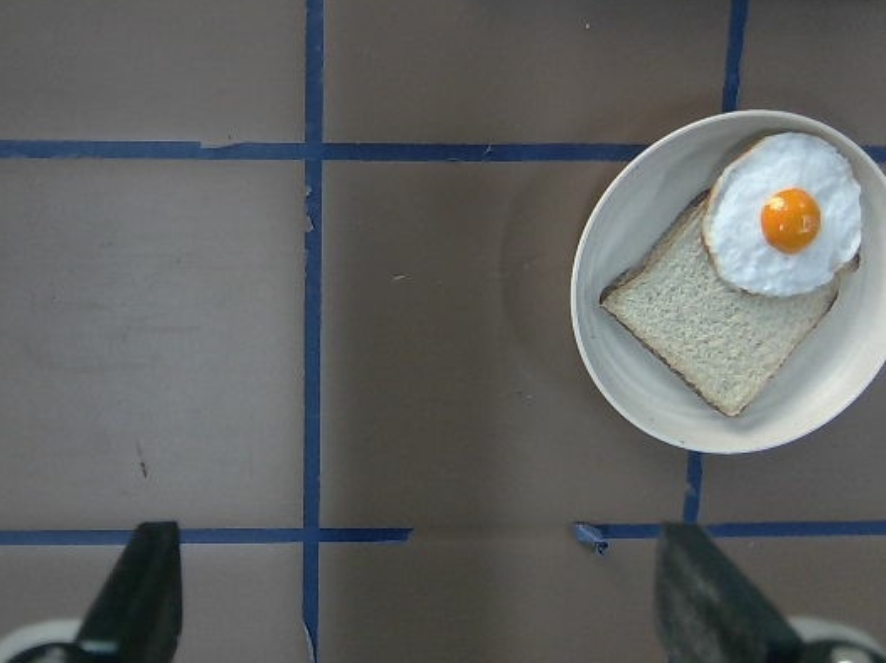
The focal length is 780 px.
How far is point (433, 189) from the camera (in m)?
0.460
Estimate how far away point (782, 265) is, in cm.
44.4
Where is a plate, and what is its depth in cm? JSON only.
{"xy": [831, 367], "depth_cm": 47.3}
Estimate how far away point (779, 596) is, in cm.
51.5
